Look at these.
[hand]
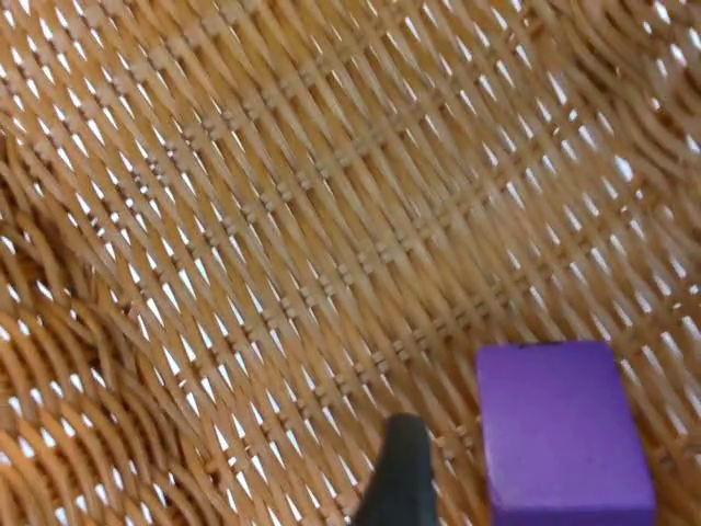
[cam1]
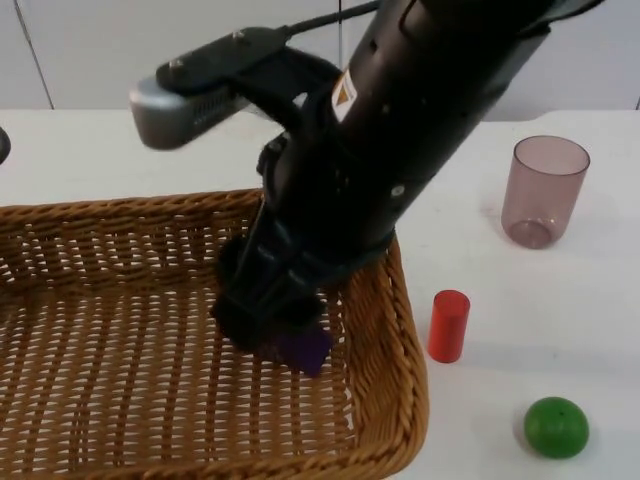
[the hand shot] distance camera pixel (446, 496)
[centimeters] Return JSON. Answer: {"value_cm": 19.5}
